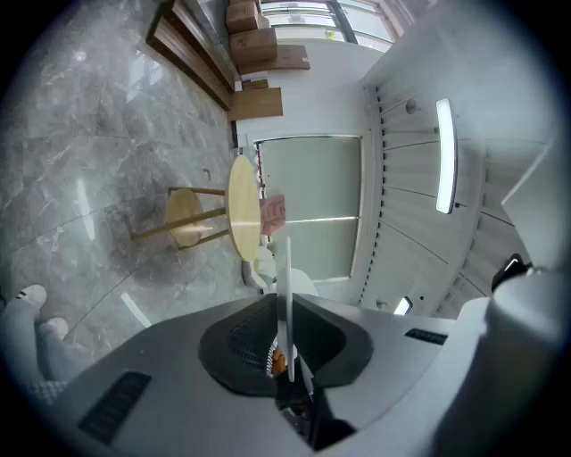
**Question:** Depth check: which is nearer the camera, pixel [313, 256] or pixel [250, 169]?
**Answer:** pixel [250, 169]

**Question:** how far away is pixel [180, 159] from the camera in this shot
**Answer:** 0.96 m

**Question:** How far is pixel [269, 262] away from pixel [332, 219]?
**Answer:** 1.66 m

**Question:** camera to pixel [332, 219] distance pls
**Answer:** 2.85 m

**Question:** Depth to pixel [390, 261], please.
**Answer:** 2.19 m

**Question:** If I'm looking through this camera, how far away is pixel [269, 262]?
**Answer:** 2.84 m

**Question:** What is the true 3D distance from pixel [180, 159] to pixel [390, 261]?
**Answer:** 3.51 m

